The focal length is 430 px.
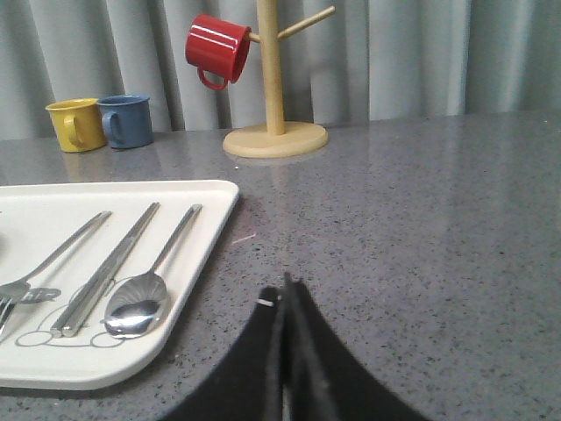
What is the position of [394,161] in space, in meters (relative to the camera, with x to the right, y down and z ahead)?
(0.134, -0.044, 0.495)

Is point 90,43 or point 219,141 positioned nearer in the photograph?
point 219,141

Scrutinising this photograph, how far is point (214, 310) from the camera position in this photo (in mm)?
272

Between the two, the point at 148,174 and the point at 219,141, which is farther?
the point at 219,141

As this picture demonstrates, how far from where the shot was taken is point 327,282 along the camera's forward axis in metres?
0.288

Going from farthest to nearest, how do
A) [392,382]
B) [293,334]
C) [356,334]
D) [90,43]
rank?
[90,43] → [356,334] → [392,382] → [293,334]

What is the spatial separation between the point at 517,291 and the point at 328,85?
47.5cm

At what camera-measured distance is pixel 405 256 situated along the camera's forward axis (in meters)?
0.310

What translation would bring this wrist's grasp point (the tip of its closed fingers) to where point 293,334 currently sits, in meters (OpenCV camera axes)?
(0.000, -0.005, -0.029)

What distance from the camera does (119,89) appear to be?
730 millimetres

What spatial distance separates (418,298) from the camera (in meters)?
0.266

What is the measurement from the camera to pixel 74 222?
1.326 ft

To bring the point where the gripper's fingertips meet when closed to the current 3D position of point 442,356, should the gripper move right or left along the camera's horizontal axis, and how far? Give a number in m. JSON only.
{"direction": "right", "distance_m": 0.081}

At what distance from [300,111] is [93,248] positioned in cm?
43.8

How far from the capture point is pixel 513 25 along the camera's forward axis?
0.616m

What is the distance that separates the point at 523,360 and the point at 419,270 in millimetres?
87

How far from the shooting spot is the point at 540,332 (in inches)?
9.13

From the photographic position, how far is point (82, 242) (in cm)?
36.7

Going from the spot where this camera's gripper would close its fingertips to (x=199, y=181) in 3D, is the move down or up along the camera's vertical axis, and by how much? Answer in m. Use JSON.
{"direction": "up", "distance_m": 0.052}

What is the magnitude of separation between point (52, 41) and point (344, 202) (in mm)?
565

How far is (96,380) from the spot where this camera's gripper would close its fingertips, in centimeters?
14.0

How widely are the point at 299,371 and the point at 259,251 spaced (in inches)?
10.17

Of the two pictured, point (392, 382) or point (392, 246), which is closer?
point (392, 382)

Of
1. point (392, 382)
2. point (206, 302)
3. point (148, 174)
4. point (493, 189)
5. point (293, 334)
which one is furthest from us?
point (148, 174)

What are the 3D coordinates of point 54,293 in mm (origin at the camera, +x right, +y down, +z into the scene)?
(-154, 64, 300)

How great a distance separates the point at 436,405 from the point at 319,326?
0.140m

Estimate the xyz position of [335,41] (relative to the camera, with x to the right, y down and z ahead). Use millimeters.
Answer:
(86, -237, 648)
